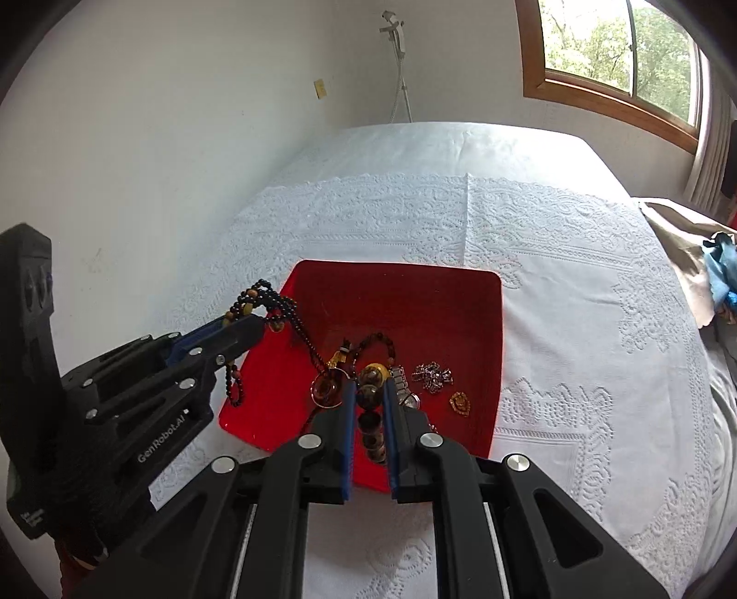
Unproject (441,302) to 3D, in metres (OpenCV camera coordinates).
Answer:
(0.087, -0.014, 0.325)

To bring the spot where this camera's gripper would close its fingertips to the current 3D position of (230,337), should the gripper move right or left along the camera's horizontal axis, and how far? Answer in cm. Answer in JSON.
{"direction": "left", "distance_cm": 7.1}

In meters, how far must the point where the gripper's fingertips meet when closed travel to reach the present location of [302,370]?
0.219

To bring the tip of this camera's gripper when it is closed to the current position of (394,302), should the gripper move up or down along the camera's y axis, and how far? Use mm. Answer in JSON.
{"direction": "up", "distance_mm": 52}

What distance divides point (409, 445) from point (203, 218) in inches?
28.62

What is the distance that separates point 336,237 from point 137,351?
1.280 ft

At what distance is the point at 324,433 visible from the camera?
0.085 metres

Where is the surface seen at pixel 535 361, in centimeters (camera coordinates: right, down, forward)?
(18.5, 5.2, 27.1)

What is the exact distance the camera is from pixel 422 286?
317 millimetres

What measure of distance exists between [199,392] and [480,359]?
274 mm

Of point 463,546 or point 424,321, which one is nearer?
point 463,546

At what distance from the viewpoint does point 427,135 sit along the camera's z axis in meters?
0.705

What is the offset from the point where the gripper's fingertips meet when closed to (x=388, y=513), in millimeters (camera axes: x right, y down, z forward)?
(19, 150, 89)

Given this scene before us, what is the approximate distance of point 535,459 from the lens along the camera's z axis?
213mm

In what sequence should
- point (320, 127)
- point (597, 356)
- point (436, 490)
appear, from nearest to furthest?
point (436, 490) → point (597, 356) → point (320, 127)

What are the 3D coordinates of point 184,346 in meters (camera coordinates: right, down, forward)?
(-0.094, 0.016, 0.123)

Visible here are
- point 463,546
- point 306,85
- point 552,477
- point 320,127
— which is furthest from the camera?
point 320,127

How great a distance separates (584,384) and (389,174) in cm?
54.6

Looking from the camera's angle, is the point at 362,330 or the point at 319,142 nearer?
the point at 362,330

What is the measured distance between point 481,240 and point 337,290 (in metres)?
0.229

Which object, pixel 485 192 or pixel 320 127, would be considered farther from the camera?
pixel 320 127

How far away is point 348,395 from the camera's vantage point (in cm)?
10.6

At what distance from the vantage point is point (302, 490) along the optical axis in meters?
0.062

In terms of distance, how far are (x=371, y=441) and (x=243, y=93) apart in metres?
0.931

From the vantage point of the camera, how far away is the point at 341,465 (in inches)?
2.77

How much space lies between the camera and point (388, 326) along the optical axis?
343 millimetres

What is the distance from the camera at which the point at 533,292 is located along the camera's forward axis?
1.060 feet
